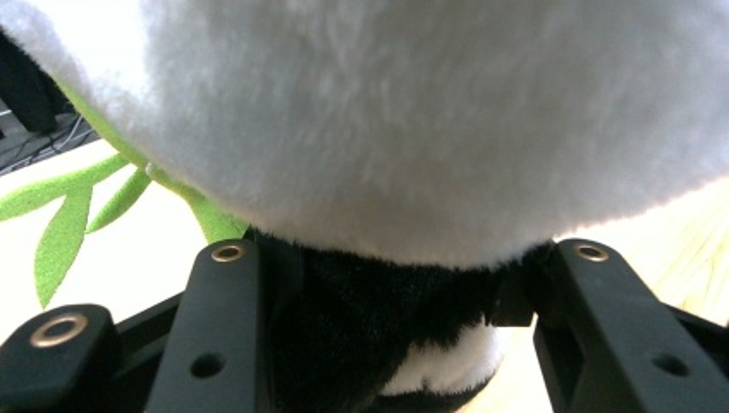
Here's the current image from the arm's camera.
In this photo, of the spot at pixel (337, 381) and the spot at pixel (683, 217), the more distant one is the spot at pixel (683, 217).
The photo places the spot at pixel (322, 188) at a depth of 6.9 centimetres.
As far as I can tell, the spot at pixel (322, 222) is 7.4 centimetres from the camera.
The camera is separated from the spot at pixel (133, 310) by 23.7 centimetres.
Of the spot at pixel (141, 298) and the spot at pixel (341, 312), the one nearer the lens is the spot at pixel (341, 312).
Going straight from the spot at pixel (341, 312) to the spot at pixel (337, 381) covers 1.4 centimetres.
